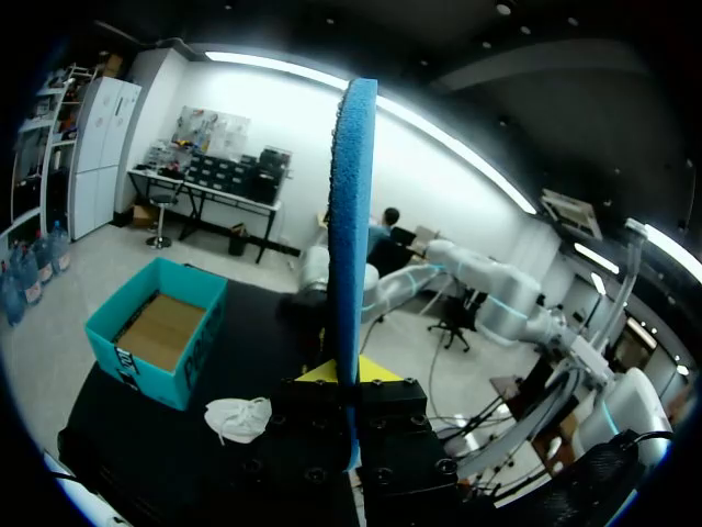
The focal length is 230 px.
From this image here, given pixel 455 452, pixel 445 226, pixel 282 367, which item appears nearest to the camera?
pixel 282 367

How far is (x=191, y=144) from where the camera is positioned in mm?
2301

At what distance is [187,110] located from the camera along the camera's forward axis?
82.32 inches

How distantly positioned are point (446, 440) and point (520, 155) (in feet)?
13.731

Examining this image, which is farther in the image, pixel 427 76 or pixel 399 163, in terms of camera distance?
pixel 399 163

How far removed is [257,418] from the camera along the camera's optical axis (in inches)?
15.63

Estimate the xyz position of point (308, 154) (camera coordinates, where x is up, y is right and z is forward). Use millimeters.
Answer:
(1522, -568, 2760)

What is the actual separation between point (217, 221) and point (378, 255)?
2.384 metres

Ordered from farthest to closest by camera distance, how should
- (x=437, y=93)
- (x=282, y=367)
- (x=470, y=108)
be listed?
(x=470, y=108), (x=437, y=93), (x=282, y=367)

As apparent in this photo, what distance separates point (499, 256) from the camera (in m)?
4.058

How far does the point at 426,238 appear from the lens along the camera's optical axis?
3524 mm

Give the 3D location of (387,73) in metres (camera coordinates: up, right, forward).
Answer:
(2.540, 0.465, 2.170)

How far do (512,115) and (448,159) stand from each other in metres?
1.350

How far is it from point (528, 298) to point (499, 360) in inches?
135.02

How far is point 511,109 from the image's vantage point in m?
2.059

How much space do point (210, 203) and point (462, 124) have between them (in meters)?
3.839

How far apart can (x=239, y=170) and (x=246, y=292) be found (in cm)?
210.4

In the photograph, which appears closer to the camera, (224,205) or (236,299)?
(236,299)

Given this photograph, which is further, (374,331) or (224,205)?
(224,205)

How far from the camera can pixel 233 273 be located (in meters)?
2.345

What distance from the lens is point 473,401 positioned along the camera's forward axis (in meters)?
1.876

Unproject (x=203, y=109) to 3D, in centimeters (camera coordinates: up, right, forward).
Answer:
(224.7, -208.0, 215.8)

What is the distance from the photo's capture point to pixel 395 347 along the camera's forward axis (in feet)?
7.666
